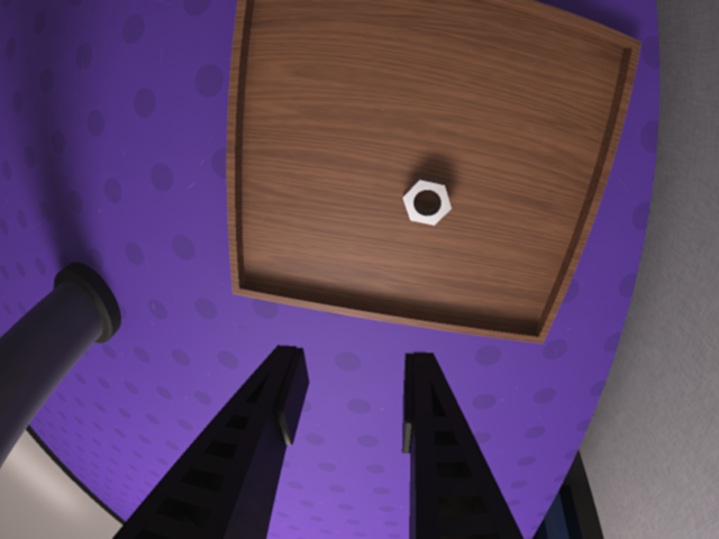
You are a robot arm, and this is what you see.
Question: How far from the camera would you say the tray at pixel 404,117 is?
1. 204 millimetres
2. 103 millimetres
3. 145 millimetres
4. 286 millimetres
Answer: 1.

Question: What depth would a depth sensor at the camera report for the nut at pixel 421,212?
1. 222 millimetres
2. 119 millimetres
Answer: 1.

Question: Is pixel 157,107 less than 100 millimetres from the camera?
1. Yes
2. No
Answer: 2.

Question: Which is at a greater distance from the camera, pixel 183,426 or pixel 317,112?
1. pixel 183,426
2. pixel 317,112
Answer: 1.

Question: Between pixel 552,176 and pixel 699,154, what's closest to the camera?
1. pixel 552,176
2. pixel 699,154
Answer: 1.

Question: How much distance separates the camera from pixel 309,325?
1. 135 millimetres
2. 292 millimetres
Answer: 2.

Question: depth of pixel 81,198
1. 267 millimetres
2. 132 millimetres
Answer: 1.

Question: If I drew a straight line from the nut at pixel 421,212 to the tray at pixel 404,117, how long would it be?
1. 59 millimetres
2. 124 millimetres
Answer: 1.

